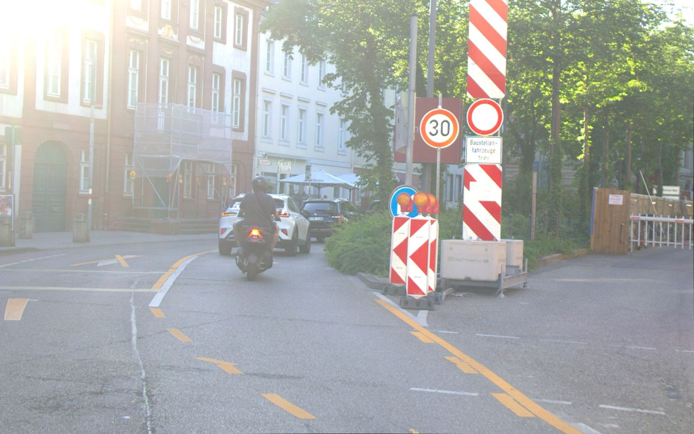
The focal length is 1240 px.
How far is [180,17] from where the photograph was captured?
51536 millimetres

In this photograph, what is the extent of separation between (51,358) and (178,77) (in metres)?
42.1

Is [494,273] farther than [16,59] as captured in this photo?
No

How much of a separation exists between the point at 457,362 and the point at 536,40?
27.0 m

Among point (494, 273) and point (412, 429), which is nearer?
point (412, 429)

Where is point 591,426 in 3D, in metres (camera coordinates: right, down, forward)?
(1.62, 1.39, 8.12)

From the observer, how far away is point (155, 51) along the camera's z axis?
49175 millimetres

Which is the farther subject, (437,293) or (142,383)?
(437,293)

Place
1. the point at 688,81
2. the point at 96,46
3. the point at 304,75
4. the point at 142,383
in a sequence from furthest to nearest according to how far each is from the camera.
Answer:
the point at 304,75, the point at 688,81, the point at 96,46, the point at 142,383

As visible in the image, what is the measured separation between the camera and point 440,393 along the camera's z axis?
9.13 metres

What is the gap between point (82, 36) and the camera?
4440 cm

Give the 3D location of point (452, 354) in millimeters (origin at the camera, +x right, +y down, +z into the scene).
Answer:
(983, 1286, 11335)

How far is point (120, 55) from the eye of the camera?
46.9 metres

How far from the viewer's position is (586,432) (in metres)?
7.89

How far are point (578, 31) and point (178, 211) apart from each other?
21.7 meters

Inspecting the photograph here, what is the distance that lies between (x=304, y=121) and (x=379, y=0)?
32.4 meters

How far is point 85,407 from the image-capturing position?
322 inches

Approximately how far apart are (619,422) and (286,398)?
230 cm

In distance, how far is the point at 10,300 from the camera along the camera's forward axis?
1490 centimetres

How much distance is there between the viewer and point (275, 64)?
203ft

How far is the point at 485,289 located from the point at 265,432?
41.0 feet

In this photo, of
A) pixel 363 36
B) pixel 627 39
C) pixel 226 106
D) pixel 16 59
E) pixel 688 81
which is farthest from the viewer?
pixel 226 106

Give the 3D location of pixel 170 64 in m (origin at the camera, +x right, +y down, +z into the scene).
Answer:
(-7.15, -6.02, 50.90)
